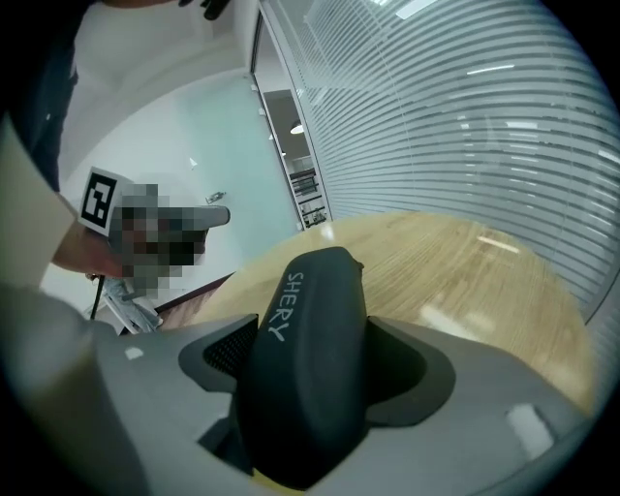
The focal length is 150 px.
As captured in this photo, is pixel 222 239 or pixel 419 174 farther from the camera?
pixel 222 239

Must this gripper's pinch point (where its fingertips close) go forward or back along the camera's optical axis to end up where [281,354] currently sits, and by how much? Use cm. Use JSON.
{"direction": "back", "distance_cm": 3.3}

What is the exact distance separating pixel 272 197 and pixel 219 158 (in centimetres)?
73.7

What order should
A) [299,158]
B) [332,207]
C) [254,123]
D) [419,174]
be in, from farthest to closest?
[299,158] > [254,123] > [332,207] > [419,174]

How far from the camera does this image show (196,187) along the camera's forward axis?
1.28 m

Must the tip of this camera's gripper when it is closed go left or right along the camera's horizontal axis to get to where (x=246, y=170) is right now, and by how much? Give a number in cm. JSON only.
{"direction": "left", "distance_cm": 70.5}

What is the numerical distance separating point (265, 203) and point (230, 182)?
470mm

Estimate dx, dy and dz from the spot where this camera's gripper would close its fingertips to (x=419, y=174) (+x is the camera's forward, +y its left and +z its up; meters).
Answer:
(0.228, -0.315, 0.253)

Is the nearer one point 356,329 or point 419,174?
point 356,329

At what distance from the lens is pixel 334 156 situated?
2.081 ft

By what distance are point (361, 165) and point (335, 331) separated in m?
0.60

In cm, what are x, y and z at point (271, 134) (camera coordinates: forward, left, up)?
(138.5, 44.3, 125.3)

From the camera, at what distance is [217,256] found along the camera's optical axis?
161.4cm

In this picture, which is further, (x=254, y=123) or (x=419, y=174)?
(x=254, y=123)

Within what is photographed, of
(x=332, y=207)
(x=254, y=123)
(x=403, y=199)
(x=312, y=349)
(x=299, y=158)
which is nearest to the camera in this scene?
(x=312, y=349)

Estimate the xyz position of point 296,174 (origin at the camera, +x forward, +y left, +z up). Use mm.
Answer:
(1730, 179, 888)

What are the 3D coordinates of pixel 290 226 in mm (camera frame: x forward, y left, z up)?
(1848, 269, 246)

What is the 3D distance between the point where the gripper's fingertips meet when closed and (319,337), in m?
0.03

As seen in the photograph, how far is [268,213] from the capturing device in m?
1.70

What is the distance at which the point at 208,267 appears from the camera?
1.61 meters

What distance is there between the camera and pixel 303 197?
6.181 feet

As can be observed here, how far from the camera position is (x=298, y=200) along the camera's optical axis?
186.9 cm

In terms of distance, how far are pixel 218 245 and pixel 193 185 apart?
2.429 feet

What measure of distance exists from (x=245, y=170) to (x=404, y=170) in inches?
62.10

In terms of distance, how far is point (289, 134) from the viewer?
1.51 m

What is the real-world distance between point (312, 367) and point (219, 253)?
1911mm

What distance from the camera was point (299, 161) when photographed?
1682 millimetres
